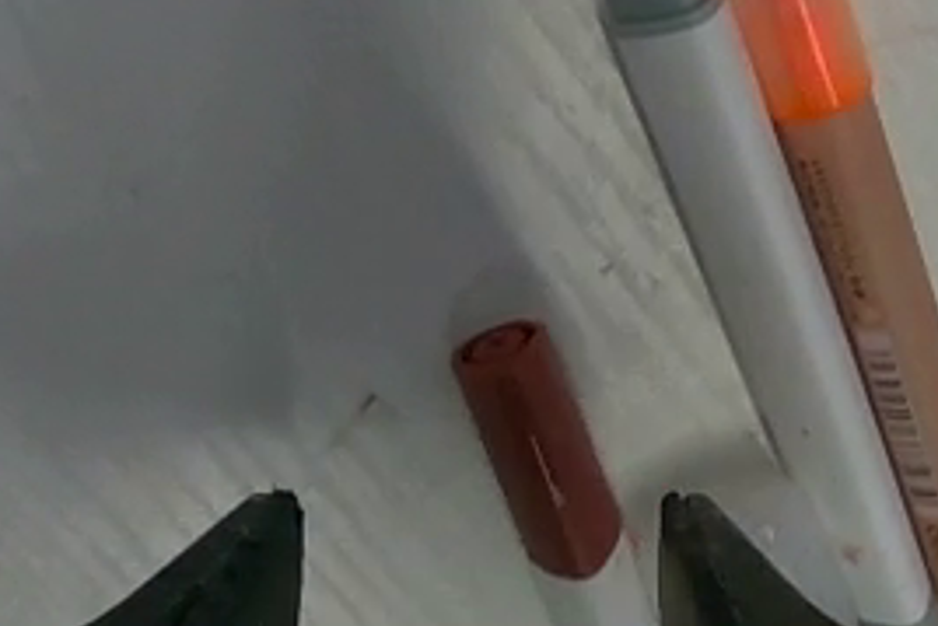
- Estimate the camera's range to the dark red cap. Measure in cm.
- 16.0cm
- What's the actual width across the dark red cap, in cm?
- 1.2cm
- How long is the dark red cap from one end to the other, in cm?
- 3.3cm
